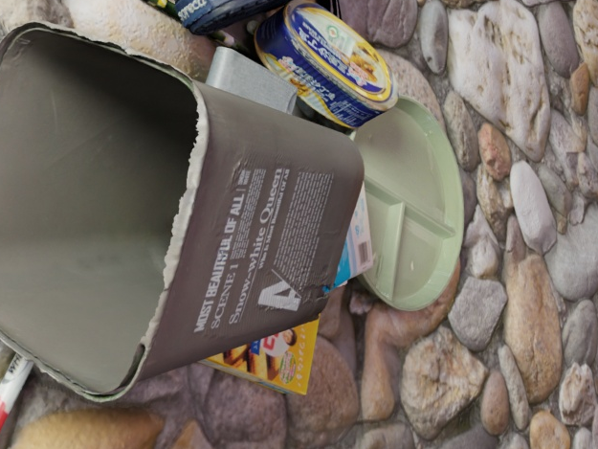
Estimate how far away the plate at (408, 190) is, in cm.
93.5
